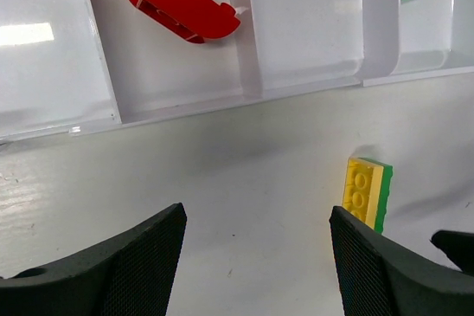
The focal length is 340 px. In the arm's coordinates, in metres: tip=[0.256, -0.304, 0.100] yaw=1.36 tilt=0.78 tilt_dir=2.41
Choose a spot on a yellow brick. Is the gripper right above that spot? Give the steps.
Yellow brick: pixel (363, 177)
Spot straight below the gripper: (203, 170)
Gap right in the image ≈ 0.122 m
Gap up in the image ≈ -0.013 m
Image right, in the arm's axes = (cos(yaw), sin(yaw)) = (cos(1.36), sin(1.36)) = (0.209, 0.978)
Image up, in the arm's axes = (-sin(yaw), cos(yaw)) = (-0.978, 0.209)
Move = gap right × image right + gap up × image up = 0.122 × (0.209, 0.978) + (-0.013) × (-0.978, 0.209) = (0.038, 0.117) m
Goal = tip + move = (0.256, -0.304) + (0.038, 0.117) = (0.294, -0.187) m
Length of the move = √(0.038² + 0.117²) = 0.123 m
Lined up (within 0.02 m)? 0.123 ≥ 0.02, so no
